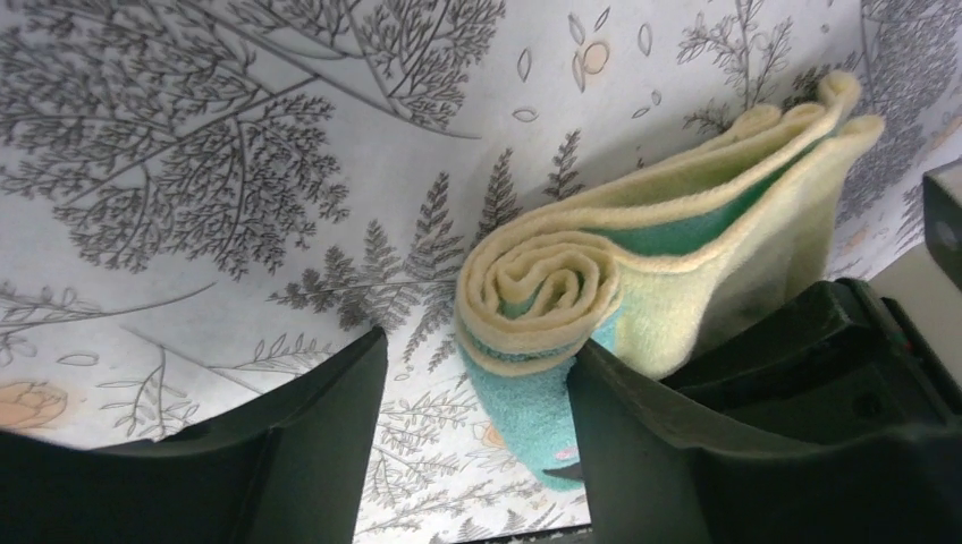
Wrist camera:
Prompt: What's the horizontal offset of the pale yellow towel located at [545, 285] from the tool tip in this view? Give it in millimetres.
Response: Just about 19 millimeters right.

